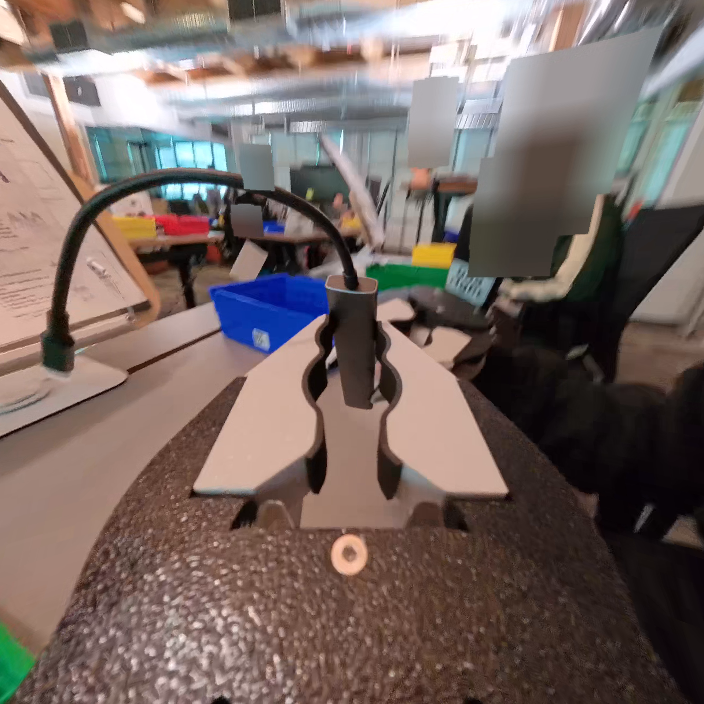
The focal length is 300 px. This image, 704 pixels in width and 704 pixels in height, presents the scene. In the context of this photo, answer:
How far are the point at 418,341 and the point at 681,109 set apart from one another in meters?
5.617

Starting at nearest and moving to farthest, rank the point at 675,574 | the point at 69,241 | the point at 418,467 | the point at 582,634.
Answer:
the point at 582,634 < the point at 418,467 < the point at 69,241 < the point at 675,574

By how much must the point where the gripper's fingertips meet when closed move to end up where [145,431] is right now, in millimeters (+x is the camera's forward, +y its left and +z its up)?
(205, 250, -111)

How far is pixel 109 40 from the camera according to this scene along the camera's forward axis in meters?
3.591

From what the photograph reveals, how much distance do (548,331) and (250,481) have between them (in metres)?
1.180

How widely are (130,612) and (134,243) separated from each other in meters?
2.064

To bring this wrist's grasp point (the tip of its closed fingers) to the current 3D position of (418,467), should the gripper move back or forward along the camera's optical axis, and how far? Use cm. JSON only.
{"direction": "back", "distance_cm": 8.4}

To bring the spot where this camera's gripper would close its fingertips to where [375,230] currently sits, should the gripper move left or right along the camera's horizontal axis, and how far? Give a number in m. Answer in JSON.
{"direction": "right", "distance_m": 0.104}

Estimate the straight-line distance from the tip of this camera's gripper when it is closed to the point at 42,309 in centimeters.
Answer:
40.0

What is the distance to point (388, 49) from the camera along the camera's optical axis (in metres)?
4.664

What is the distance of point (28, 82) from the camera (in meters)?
4.720

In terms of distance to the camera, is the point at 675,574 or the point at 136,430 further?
the point at 136,430

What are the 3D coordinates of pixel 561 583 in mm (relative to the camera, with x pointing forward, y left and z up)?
(50, -35, -39)

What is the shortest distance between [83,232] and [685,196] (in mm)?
4386

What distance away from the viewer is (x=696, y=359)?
250.9cm

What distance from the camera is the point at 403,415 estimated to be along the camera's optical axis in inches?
3.24

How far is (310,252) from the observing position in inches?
174.70

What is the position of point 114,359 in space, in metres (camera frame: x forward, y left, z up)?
(0.519, 0.417, -0.013)

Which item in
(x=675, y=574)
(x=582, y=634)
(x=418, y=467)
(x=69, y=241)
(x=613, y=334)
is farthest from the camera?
(x=613, y=334)

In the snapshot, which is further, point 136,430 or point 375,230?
point 375,230

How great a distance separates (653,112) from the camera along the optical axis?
11.652 feet

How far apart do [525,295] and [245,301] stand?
0.872 m

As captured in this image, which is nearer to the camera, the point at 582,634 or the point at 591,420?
the point at 582,634

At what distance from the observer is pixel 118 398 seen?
1.369 feet

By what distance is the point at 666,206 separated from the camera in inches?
38.26

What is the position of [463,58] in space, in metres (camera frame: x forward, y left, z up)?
(4.164, -1.574, 4.133)

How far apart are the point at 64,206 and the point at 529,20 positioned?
174.99 inches
